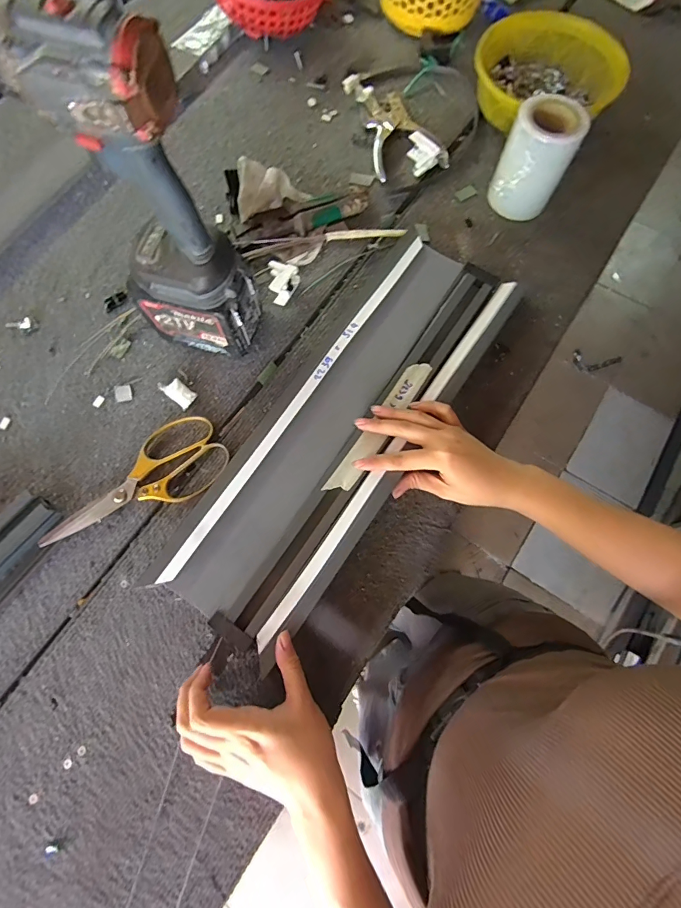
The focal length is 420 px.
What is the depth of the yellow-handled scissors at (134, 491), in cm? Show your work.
Opposite edges: (40, 549), (217, 443)
Real size across the view: about 21.2 cm
Size in pixels = sqrt((217 - 40)^2 + (549 - 443)^2) = 206 px
Distance = focal length * real size / size in pixels = 420 * 21.2 / 206 = 43.2 cm
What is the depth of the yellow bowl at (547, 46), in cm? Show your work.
Opposite edges: (474, 72), (630, 72)
Real size across the view: about 21.5 cm
Size in pixels = 630 - 474 = 156 px
Distance = focal length * real size / size in pixels = 420 * 21.5 / 156 = 57.9 cm
